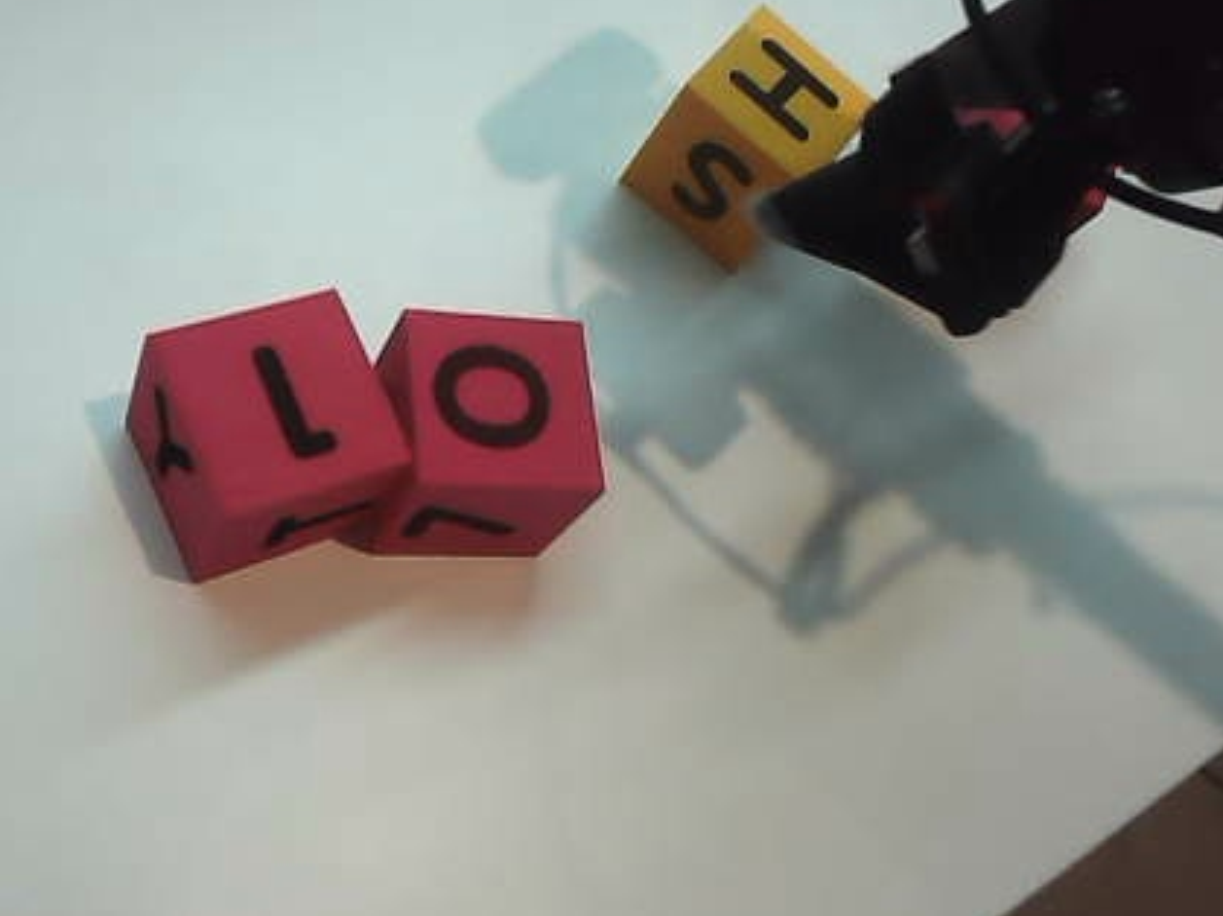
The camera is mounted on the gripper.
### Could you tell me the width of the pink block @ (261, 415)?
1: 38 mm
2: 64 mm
2: 64 mm

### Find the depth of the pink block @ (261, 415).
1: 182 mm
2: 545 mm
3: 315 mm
3: 315 mm

